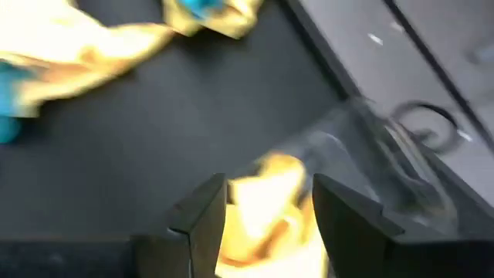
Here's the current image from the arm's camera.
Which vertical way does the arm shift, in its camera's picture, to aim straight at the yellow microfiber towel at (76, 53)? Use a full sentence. To be aimed dead at the yellow microfiber towel at (76, 53), I should move in my camera view up.
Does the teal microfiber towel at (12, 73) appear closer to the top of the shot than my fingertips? Yes.
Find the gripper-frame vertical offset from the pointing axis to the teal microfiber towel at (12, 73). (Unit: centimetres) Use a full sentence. In the gripper's frame, the teal microfiber towel at (12, 73) sits relative to its pointing line, up or down, at 2.5 centimetres up.
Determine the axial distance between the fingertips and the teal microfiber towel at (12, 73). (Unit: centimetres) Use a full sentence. In the pointing direction, the distance still to close between the jaws and the teal microfiber towel at (12, 73) is 22.3 centimetres.
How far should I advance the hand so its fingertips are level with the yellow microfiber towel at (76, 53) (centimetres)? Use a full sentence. Ignoring sideways offset, the yellow microfiber towel at (76, 53) is ahead of the fingertips along the approach axis by 23.3 centimetres.
